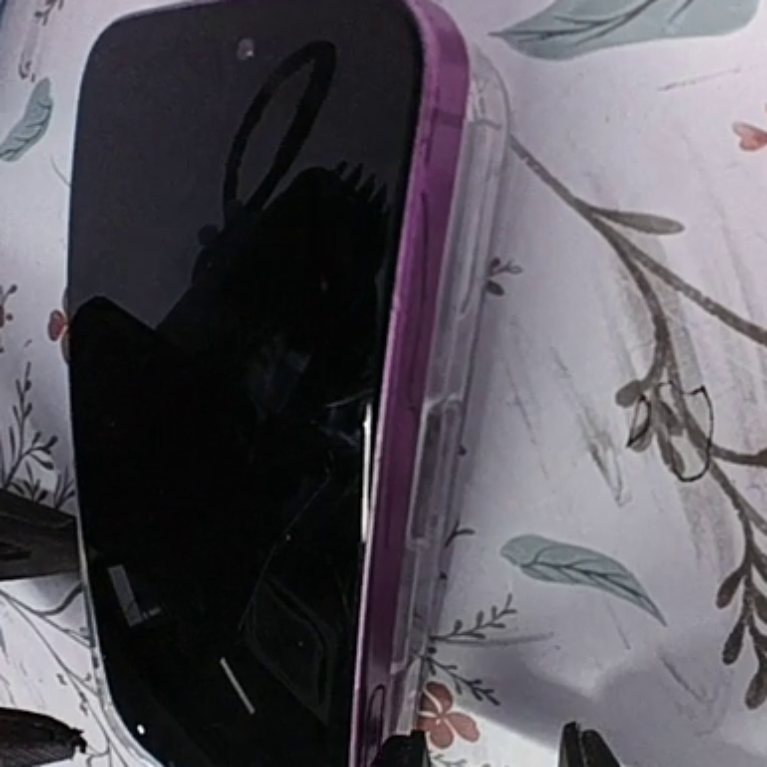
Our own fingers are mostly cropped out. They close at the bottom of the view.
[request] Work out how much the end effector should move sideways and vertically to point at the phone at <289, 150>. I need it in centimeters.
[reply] Approximately 2.4 cm left and 8.4 cm up.
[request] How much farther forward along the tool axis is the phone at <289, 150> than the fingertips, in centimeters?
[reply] About 1.7 cm along the axis.
